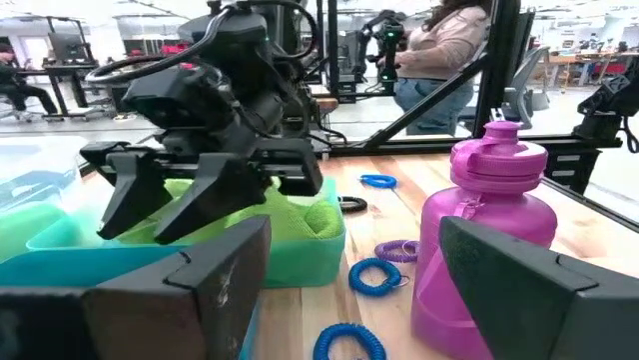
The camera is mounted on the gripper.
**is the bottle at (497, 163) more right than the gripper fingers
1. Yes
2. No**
1.

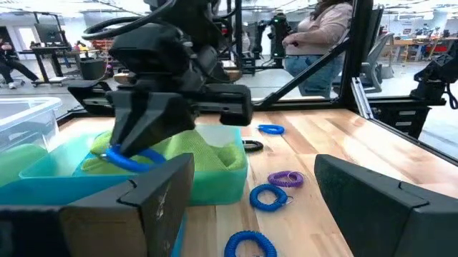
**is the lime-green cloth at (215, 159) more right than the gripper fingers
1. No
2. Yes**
1.

